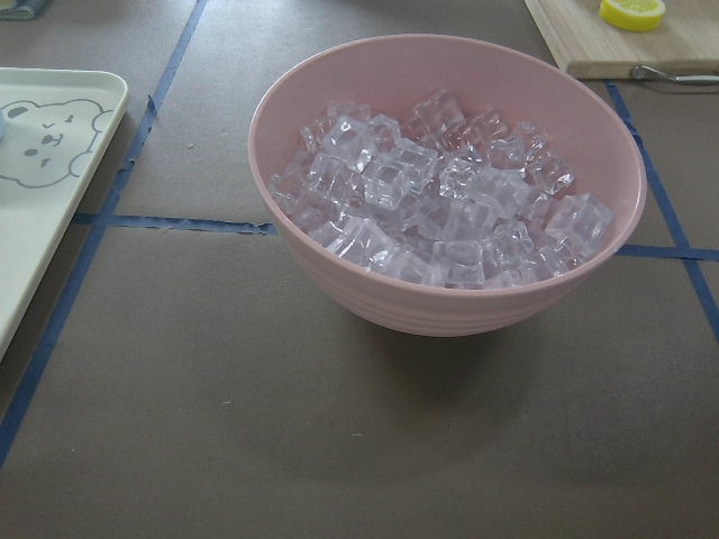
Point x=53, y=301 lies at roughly 12in from the camera.
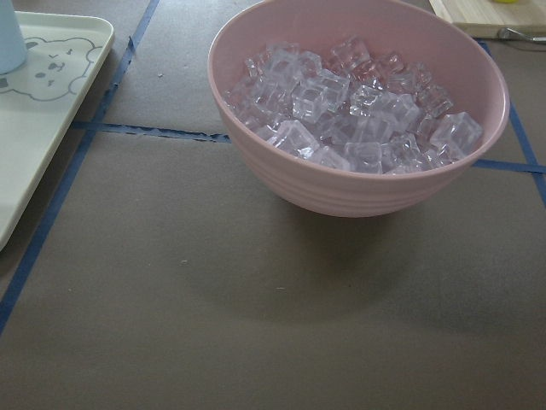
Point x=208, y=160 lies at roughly 13in from the camera.
